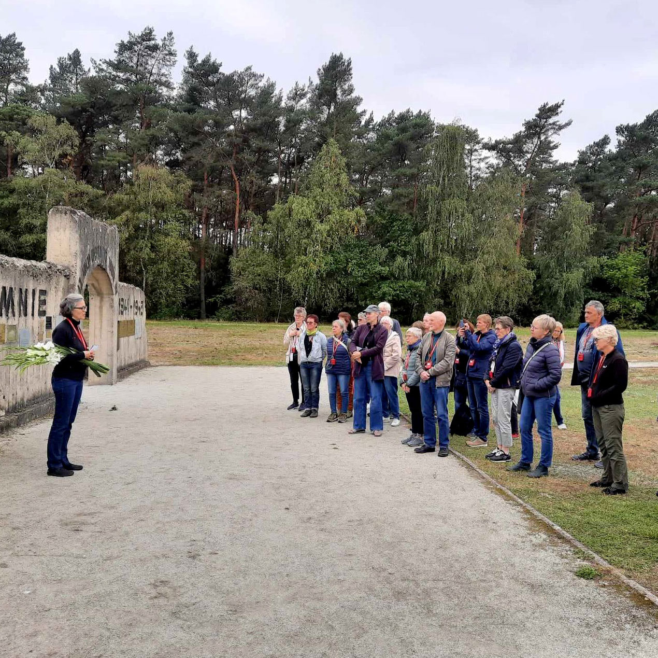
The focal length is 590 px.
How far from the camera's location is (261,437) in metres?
8.84

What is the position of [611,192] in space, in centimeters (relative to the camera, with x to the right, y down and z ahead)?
(2695, -1302, 5600)

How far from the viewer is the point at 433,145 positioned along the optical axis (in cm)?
4122

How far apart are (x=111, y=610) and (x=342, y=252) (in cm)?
4103

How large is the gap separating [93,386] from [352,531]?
1083 cm

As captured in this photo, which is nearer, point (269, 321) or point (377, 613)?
point (377, 613)

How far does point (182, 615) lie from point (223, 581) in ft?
1.58

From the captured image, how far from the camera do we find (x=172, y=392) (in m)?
13.6

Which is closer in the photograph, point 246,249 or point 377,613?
point 377,613

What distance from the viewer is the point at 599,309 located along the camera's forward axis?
24.2 ft

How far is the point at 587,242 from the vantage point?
5128cm

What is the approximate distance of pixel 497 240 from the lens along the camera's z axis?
4150cm

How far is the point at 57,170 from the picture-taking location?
39.9 metres

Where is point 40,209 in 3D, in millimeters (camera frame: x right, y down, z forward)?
(-19936, -8239, 40531)

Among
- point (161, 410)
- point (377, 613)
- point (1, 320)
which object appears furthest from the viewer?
point (161, 410)

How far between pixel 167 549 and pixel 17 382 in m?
6.23

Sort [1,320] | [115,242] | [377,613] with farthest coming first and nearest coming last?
[115,242]
[1,320]
[377,613]

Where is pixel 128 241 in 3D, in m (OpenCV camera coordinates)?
(-14.59, -6.38, 42.72)

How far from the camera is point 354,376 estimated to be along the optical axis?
9516mm

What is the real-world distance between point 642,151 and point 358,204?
28.7 metres

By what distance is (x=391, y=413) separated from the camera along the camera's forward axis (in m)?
10.9

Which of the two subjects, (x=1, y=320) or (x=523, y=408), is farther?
(x=1, y=320)

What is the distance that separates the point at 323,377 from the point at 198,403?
6684mm
